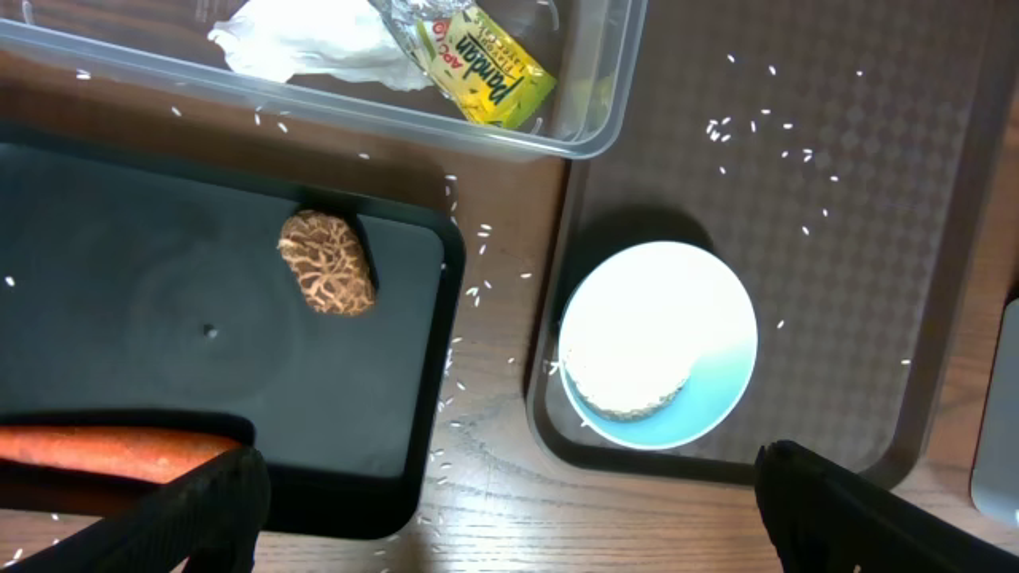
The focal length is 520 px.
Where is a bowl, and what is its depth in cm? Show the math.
Location: (663, 295)
Endpoints: (657, 242), (657, 449)
Size in pixels = 449 − 242 = 207 px
Actual size ≈ 12.1 cm
Distance = focal length × actual size / size in pixels = 520 × 12.1 / 207 = 30.4 cm
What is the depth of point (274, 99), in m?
0.279
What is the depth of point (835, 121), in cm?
34.7
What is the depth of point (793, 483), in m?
0.084
